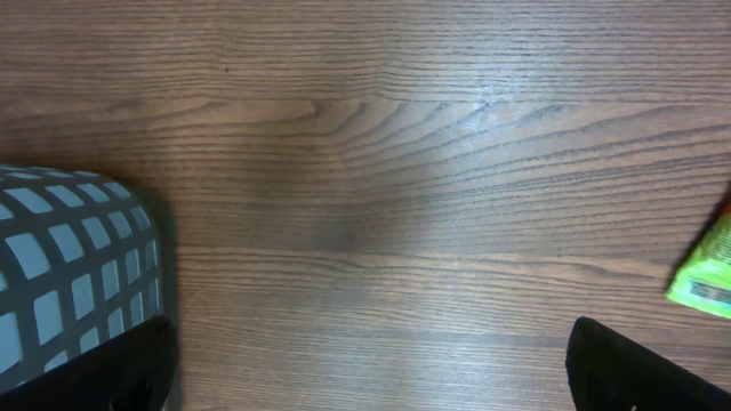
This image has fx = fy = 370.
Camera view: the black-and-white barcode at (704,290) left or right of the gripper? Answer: right
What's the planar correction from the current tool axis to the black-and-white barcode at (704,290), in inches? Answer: 10.4 to the right / 4.4 down
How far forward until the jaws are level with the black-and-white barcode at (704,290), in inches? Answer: 6.3
